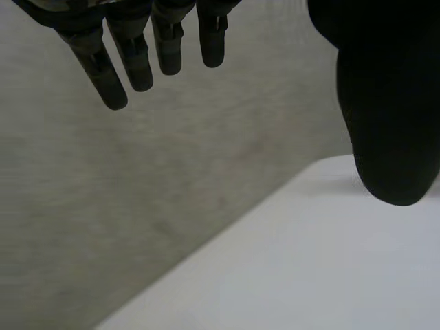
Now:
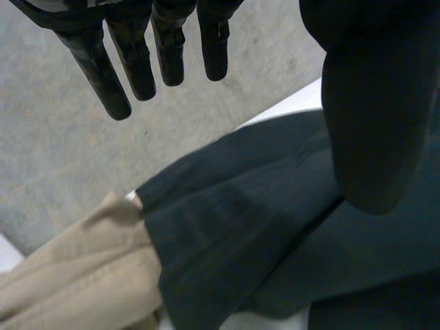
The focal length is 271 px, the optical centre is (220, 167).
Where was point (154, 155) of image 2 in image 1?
[70, 320]
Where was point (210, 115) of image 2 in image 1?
[140, 262]
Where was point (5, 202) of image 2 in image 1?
out of view
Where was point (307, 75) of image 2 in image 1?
[238, 209]
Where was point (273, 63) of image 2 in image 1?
[205, 203]
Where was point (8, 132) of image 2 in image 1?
out of view
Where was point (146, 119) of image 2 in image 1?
[63, 278]
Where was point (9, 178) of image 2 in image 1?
out of view
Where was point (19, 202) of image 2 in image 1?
out of view
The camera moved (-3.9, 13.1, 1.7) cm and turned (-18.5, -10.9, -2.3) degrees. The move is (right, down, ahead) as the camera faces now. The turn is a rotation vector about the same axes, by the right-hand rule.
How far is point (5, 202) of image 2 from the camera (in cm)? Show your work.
Same point in image 1: out of view, so can't triangulate
Depth ≈ 54.5 cm
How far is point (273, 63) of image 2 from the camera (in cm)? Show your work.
Same point in image 1: (205, 203)
Lens distortion: small
With the camera's turn undone = (205, 203) rotated by (18.5, 10.9, 2.3) degrees = (258, 115)
Disparity in y = 115 - 63 = 52 px
Pixels from centre = 115 - 167 = -52 px
Depth = (focal length × move down - pixels from centre × move ahead) / disparity = (271 × 13.1 - (-52) × 1.7) / 52 = (3550.1 - (-88.4)) / 52 = 3638.5 / 52 = 70.0 cm
